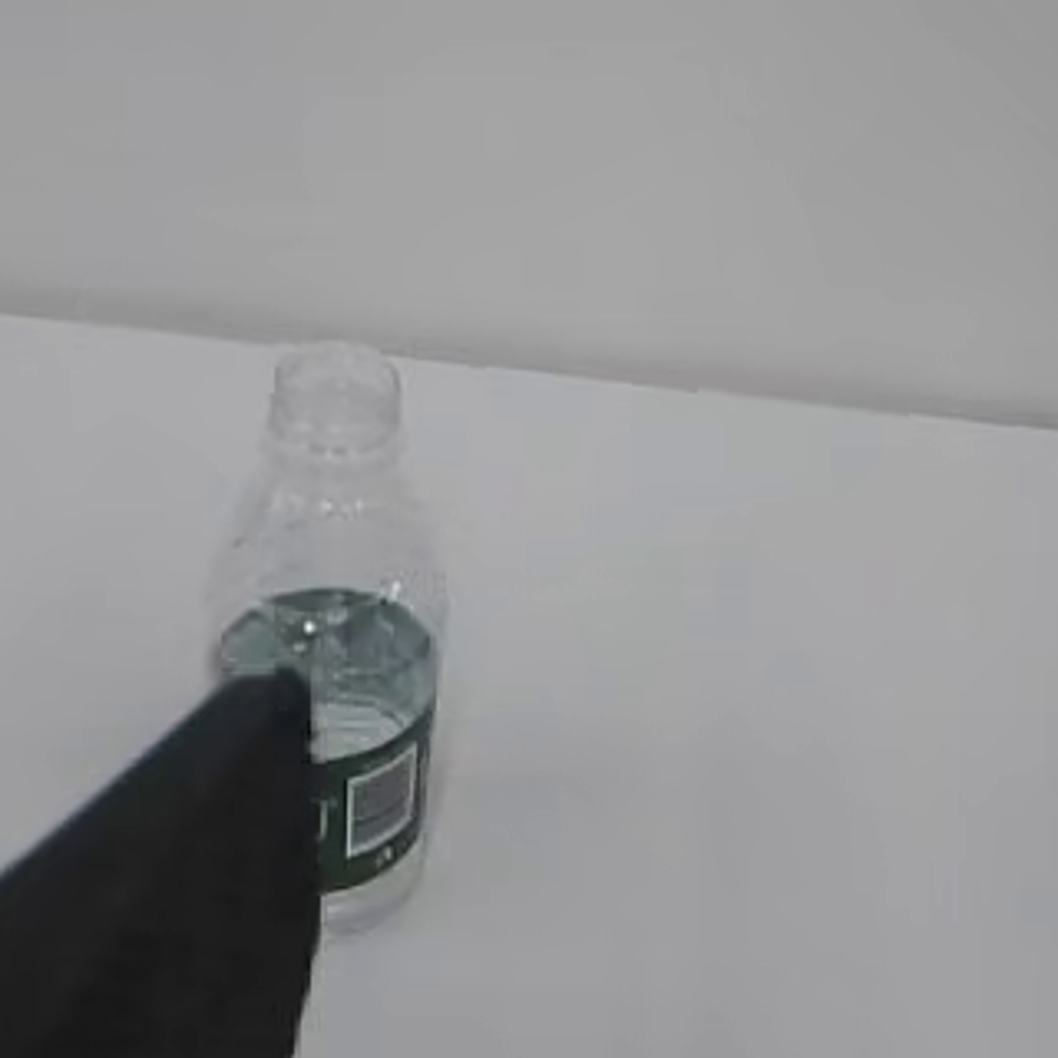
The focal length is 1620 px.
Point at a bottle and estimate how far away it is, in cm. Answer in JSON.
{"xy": [325, 576], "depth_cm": 38.9}
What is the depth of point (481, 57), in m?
0.65
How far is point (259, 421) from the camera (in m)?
0.64
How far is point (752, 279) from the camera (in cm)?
71.3
